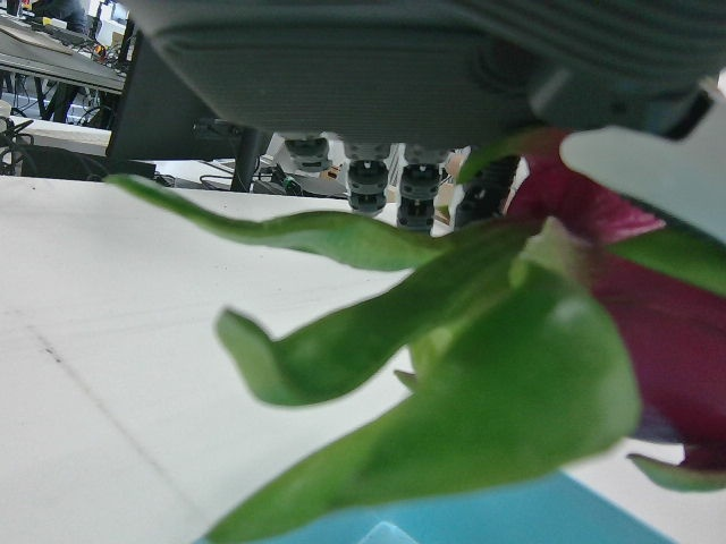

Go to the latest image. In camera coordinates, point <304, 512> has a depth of 11.3 centimeters.
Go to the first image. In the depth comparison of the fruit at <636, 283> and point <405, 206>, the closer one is the fruit at <636, 283>.
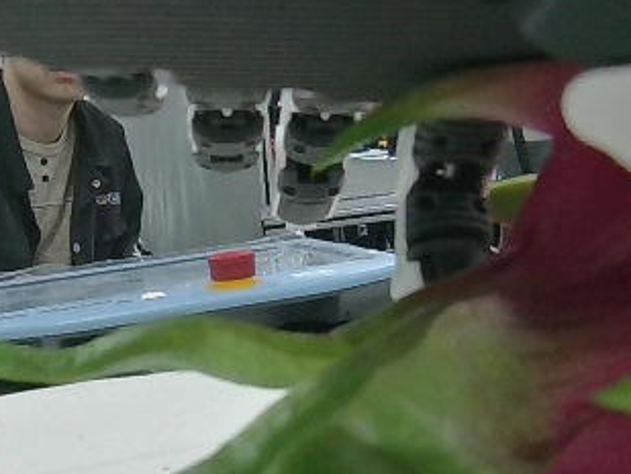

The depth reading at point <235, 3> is 8.6 centimeters.
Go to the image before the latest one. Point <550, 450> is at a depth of 10.7 centimeters.
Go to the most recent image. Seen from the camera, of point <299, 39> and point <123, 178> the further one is point <123, 178>.
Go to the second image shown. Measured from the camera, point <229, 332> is 14.9 centimeters away.
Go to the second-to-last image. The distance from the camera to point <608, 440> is 10.8 centimeters.
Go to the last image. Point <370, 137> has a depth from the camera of 11.0 centimeters.
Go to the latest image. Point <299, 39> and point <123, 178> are 154.8 centimeters apart.
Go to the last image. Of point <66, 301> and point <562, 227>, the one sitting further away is point <66, 301>.
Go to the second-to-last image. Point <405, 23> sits 7.2 centimeters from the camera.
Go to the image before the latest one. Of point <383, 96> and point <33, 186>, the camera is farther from point <33, 186>.
